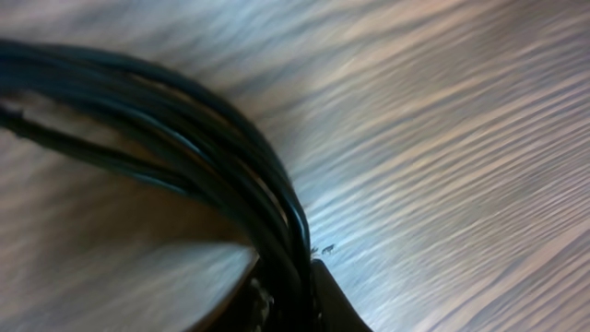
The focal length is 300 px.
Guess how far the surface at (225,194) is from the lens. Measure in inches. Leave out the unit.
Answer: 3.6
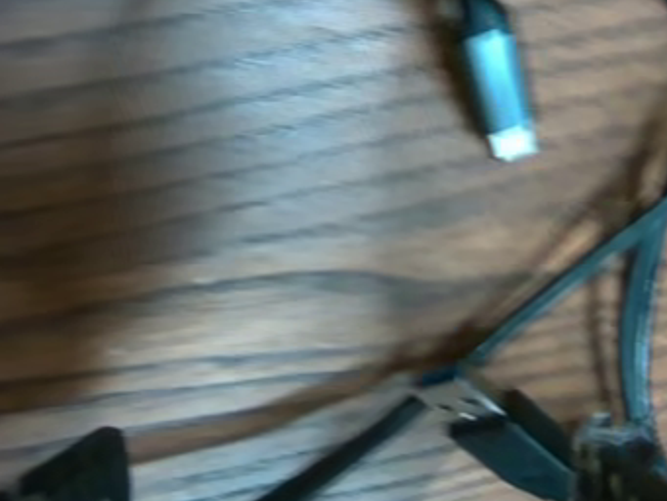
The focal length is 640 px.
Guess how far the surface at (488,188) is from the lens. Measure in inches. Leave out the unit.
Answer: 5.0
